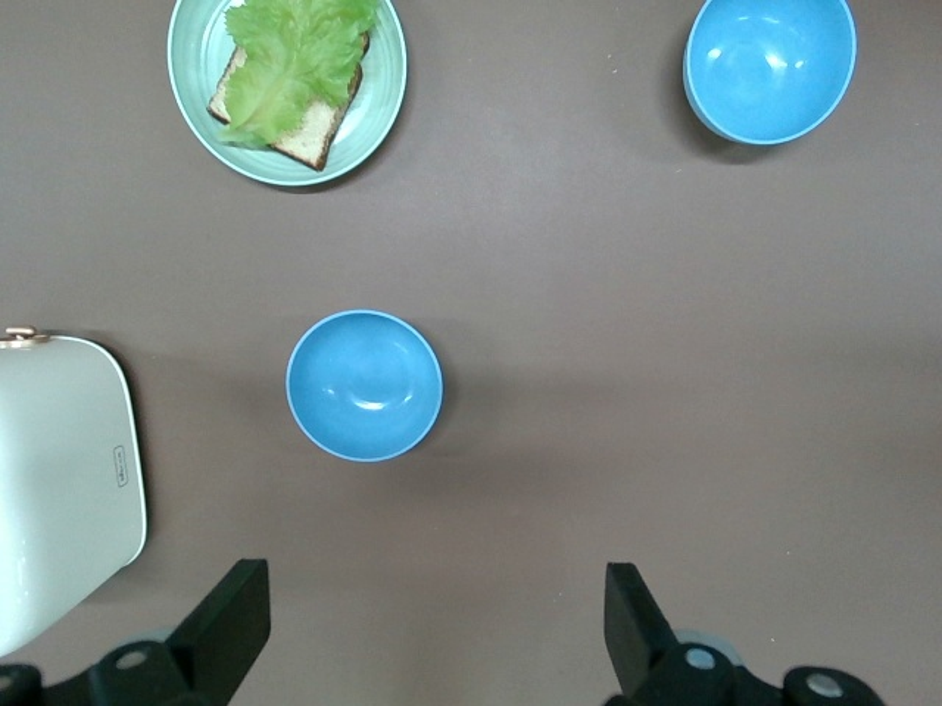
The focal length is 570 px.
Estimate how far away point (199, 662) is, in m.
0.114
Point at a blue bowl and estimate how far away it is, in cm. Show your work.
Location: (364, 374)
Endpoints: (286, 386), (442, 386)
Span in the image = 442 - 286 = 156 px
Actual span ≈ 13.8 cm
Depth = focal length × actual span / span in the image = 570 × 13.8 / 156 = 50.4 cm
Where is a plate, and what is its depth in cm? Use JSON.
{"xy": [200, 44], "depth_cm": 48.3}
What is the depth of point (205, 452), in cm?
55.9
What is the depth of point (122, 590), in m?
0.584
